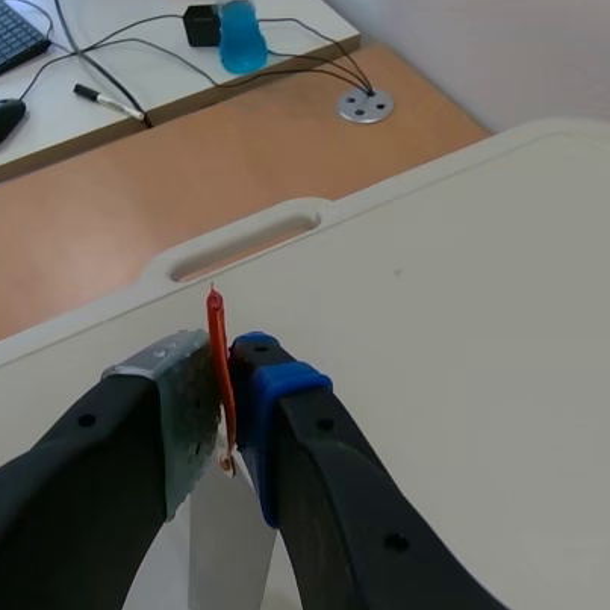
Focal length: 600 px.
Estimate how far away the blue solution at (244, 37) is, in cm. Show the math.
Real size ≈ 5.7 cm
Edge pixels: (221, 37), (262, 37)
Apparent size = 262 − 221 = 41 px
Depth = focal length × real size / apparent size = 600 × 5.7 / 41 = 83.4 cm
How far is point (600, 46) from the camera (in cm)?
54.9
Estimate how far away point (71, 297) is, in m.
0.656
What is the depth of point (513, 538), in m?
0.261
